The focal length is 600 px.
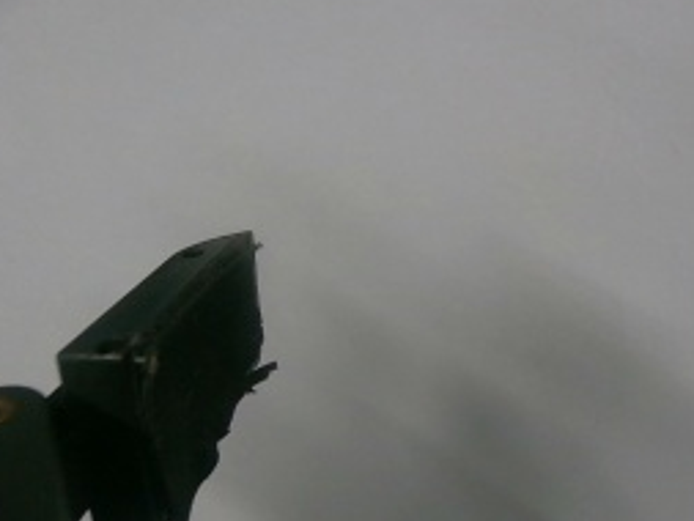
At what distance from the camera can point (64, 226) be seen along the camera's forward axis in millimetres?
208

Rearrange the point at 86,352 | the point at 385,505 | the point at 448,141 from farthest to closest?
the point at 448,141
the point at 385,505
the point at 86,352

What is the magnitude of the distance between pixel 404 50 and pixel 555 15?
0.07m

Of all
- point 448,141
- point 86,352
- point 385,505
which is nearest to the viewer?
point 86,352

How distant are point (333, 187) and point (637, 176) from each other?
0.11m

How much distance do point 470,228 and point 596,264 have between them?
0.144 feet

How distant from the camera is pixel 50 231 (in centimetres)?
20.7

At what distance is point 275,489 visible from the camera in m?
0.17

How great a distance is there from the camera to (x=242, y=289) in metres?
0.09

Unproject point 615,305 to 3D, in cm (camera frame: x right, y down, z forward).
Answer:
(8.7, 1.5, 18.3)

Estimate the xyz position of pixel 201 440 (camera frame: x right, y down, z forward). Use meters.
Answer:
(-0.018, 0.023, 0.079)

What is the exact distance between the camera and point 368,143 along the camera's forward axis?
218 mm

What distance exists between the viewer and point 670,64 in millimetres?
231

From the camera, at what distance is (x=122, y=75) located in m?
0.24

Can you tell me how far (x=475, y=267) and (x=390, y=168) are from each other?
4.8cm

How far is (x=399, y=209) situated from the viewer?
204 millimetres

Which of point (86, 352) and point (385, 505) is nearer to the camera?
point (86, 352)

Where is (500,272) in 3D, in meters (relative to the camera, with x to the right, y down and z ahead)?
(0.050, 0.004, 0.191)

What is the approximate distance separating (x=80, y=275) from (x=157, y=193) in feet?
0.12

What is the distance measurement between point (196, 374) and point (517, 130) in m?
0.17

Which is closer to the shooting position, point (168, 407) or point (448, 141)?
point (168, 407)

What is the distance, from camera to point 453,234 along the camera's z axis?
0.651 feet

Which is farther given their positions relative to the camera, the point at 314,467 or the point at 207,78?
the point at 207,78
